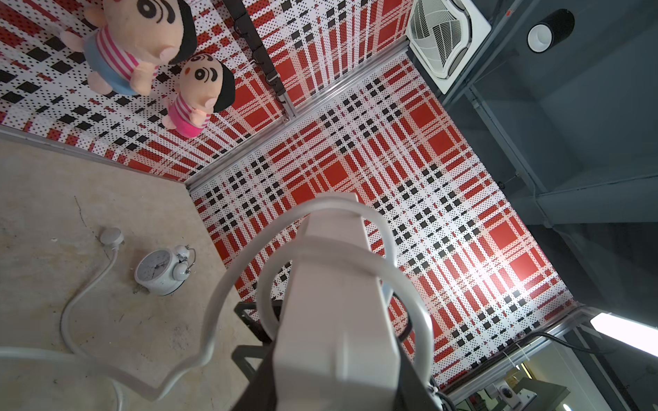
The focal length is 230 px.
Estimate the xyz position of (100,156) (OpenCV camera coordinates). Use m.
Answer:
(-0.559, -0.111, 0.585)

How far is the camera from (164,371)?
44.4 cm

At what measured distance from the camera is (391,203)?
83.0 centimetres

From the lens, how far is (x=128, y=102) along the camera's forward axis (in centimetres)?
54.0

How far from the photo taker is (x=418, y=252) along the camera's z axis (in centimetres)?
80.5

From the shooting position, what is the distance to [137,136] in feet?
2.060

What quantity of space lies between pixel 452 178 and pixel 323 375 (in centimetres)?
87.7

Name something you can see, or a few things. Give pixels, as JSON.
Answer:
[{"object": "power strip", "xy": [333, 323]}]

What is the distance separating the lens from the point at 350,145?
2.839 feet

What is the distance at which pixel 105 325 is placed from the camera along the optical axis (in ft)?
1.310

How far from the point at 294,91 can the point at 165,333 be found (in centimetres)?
70.2

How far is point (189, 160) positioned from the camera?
0.806 meters

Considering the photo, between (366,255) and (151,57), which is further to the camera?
(151,57)

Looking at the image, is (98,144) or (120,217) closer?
(120,217)

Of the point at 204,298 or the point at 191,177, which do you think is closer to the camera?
the point at 204,298

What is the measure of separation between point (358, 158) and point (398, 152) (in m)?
0.145

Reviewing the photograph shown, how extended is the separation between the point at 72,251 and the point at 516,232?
113.3 centimetres

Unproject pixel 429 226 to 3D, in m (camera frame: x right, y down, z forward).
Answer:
(0.352, 0.067, 0.808)
